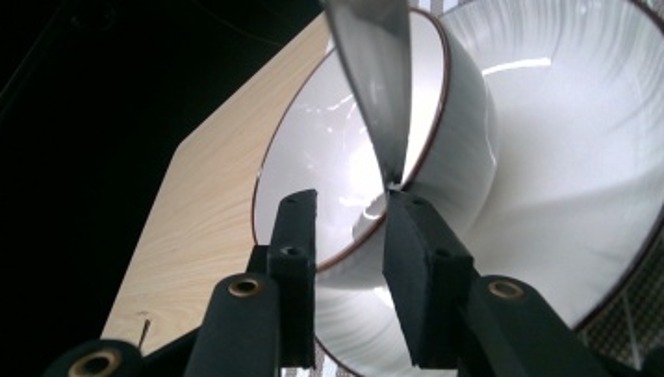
So how much further back is pixel (203, 298) than pixel (331, 220), then? Reply in plain English.
Around 184 mm, I think.
How much farther from the camera is pixel (151, 221) than pixel (331, 56)? Reply in plain English.
Pixel (151, 221) is 497 mm farther back.
If you measured from the camera, how much farther would pixel (271, 129) be than pixel (331, 214)? Reply in plain English.
By about 231 mm.
Measure how far pixel (327, 225) and pixel (331, 220) are from each other. Reply in plain English.
It comes to 3 mm.
Give the depth of pixel (327, 225) relative to the camera. Reply in plain English.
It's about 196 mm away.
